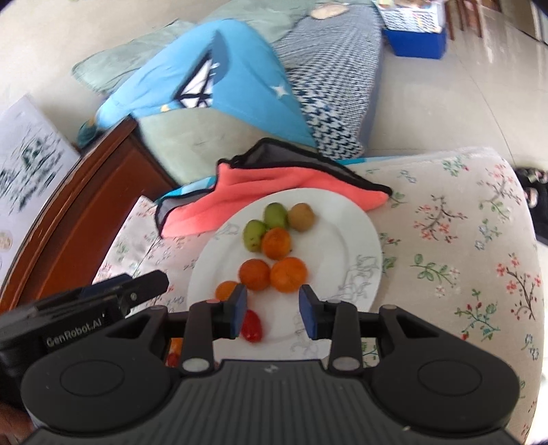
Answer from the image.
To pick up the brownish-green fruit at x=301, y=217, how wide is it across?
0.027m

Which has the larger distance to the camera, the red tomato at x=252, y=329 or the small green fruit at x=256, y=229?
the small green fruit

